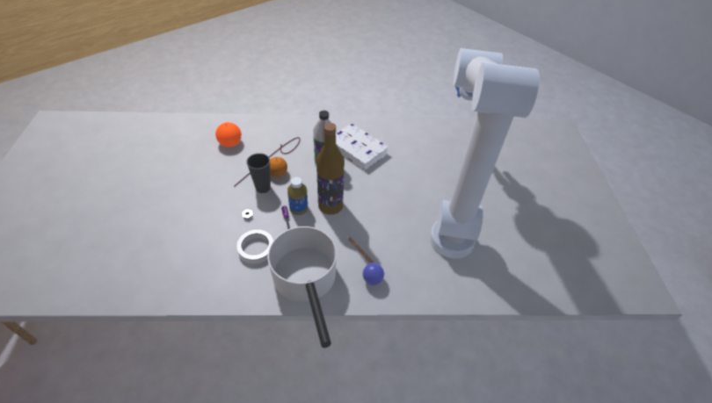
**Question:** What's the range from the camera to the ball @ (373, 274)?
**Answer:** 1.08 meters

**Question:** From the camera, how far is the surface at (329, 190)?
**Answer:** 1.19 meters

**Question:** Is the pot @ (304, 264) in excess of 2 meters from the lens?
**Answer:** no

**Question:** I'd like the distance from the camera to the surface at (443, 232).
**Answer:** 1.12 meters

